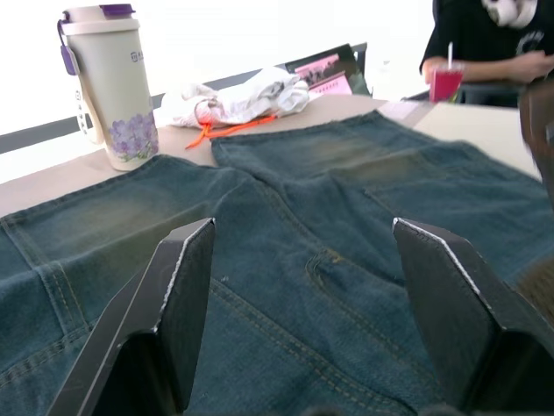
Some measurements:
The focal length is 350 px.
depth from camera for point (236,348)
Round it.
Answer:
Approx. 8in.
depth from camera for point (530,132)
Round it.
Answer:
Approx. 7in.
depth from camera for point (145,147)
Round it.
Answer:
Approx. 17in.
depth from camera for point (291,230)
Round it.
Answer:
Approx. 11in.
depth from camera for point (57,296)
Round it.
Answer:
Approx. 9in.
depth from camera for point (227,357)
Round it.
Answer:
Approx. 8in.
